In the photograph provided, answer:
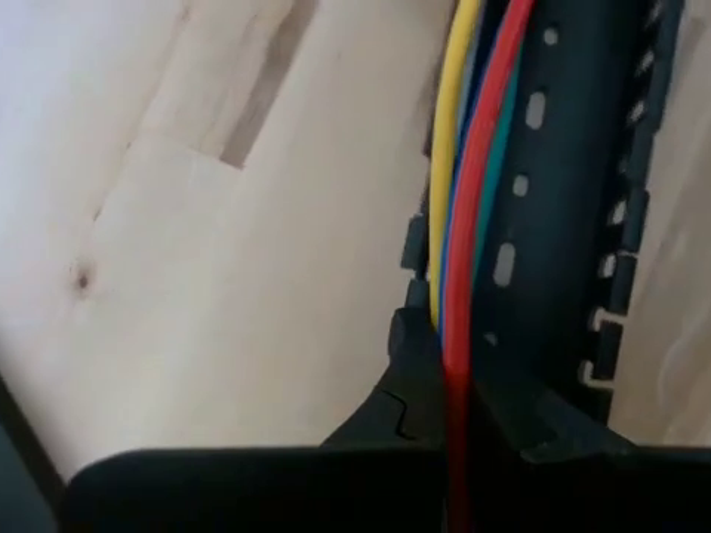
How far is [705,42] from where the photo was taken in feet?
0.435

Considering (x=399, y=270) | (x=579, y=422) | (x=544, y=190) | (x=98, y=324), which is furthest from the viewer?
(x=98, y=324)

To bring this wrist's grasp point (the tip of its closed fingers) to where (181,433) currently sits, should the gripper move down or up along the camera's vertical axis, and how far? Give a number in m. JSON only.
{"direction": "down", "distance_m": 0.035}

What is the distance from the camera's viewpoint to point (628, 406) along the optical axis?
0.426 ft

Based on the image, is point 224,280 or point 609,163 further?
point 224,280

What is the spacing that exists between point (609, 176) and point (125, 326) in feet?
0.522

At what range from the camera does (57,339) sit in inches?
6.98

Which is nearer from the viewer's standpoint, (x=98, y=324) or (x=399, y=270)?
(x=399, y=270)

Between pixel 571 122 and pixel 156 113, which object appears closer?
pixel 571 122

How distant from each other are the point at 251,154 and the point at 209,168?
0.050 ft

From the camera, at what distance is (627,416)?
0.130 m

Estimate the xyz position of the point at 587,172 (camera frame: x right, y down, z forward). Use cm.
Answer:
(5.9, -2.4, 11.7)

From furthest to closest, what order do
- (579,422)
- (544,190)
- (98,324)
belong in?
1. (98,324)
2. (544,190)
3. (579,422)

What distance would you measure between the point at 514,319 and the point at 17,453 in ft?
0.564

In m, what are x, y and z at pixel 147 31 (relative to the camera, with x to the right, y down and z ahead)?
(-0.073, -0.083, 0.178)

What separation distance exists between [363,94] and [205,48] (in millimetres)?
60

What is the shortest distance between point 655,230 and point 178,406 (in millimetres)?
160

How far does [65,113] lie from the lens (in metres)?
0.184

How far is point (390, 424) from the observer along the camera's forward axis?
0.064 m

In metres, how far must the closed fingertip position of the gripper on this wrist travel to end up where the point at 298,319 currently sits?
0.063

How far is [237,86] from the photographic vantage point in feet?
0.552

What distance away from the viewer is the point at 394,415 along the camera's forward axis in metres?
0.066

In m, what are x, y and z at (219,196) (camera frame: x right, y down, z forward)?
(-0.045, -0.024, 0.166)

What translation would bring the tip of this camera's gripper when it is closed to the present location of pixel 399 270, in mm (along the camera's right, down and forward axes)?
(-8, -19, 42)

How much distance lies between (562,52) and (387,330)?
92 millimetres

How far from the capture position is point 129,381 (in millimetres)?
169

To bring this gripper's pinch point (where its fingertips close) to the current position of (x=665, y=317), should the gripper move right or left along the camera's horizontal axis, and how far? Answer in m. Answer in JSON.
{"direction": "right", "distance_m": 0.068}
